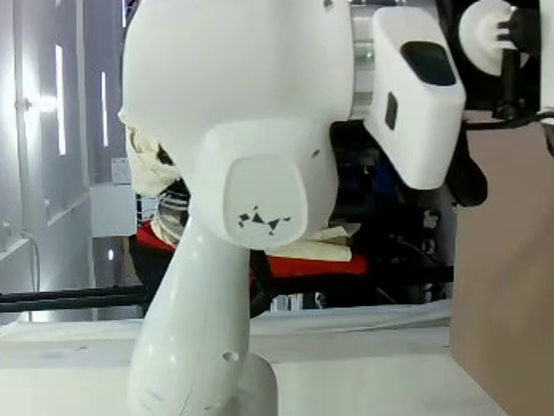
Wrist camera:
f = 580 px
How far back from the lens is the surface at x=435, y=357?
1.94 meters
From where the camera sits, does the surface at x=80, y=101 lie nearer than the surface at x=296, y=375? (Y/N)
N
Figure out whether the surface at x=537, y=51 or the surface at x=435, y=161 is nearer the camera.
the surface at x=537, y=51
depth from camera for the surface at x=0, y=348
1.87 meters
